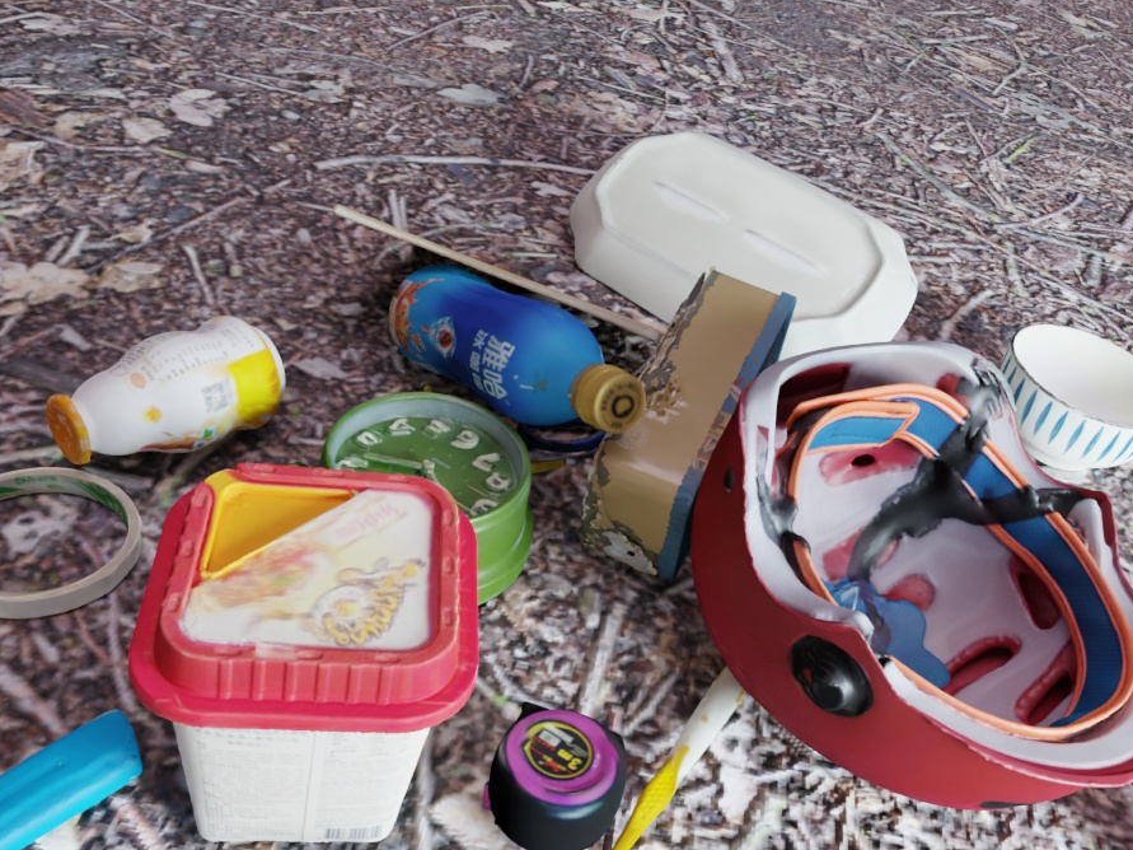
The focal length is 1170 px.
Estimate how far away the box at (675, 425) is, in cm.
65.1
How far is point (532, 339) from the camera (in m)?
0.602
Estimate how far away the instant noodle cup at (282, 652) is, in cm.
45.2
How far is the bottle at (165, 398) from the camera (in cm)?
59.5
